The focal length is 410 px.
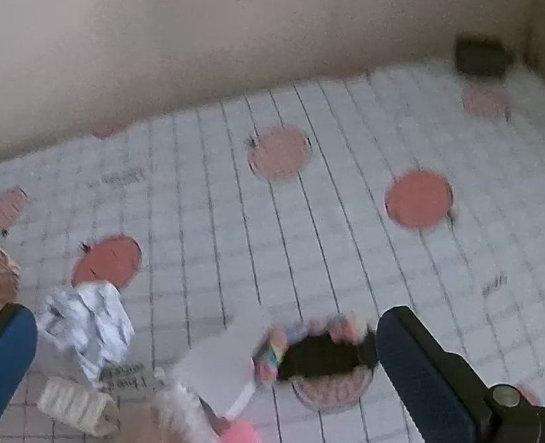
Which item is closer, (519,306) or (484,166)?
(519,306)

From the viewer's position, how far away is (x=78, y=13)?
39.5 cm

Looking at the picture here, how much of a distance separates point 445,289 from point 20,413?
36.8 centimetres

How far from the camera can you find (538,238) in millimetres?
329

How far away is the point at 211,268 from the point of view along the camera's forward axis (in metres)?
0.348

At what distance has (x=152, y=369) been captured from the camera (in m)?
0.298

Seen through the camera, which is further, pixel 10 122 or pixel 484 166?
pixel 10 122

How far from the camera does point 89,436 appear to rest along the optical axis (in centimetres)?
26.6

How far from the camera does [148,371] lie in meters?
0.298

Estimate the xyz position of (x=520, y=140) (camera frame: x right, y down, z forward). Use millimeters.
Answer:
(284, -82, 397)

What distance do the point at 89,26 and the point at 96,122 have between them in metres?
0.148

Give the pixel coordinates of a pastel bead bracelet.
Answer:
[270, 356]

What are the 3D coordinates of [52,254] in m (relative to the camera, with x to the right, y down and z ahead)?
(-0.217, 0.037, 0.368)

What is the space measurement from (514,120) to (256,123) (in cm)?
30.8

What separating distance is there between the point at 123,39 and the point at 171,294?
31.4 centimetres

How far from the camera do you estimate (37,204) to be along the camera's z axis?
0.409m

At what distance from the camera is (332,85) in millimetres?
471

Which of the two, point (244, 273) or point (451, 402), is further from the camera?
point (244, 273)
